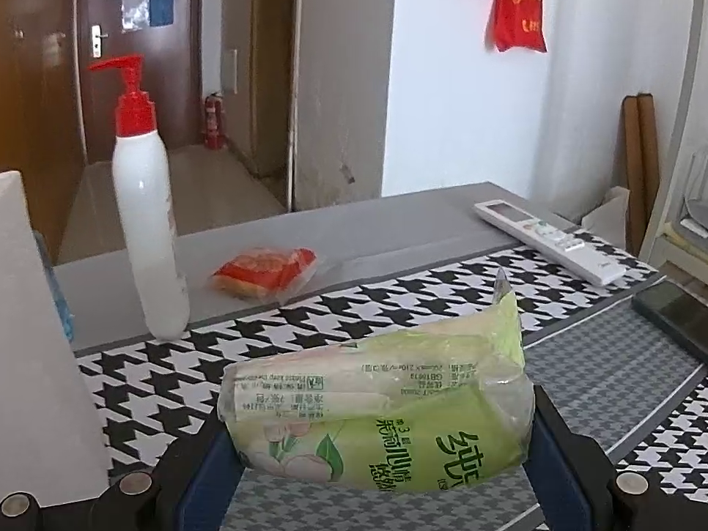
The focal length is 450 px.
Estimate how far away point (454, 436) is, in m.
0.096
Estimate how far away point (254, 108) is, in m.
2.571
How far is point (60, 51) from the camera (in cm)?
207.1
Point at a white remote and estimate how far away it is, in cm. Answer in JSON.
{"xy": [552, 241], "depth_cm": 44.7}
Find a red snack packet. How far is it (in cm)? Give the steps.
Pixel: (266, 270)
Endpoints: (211, 277), (311, 273)
Span in the image = sqrt((311 - 211)**2 + (277 - 273)**2) = 100 px
True span ~ 8.5 cm
Distance from the camera = focal length * true span / span in the image = 450 * 8.5 / 100 = 38.2 cm
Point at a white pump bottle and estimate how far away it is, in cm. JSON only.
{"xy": [149, 204], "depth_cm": 25.8}
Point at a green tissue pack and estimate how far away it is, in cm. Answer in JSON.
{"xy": [380, 409], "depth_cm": 9.7}
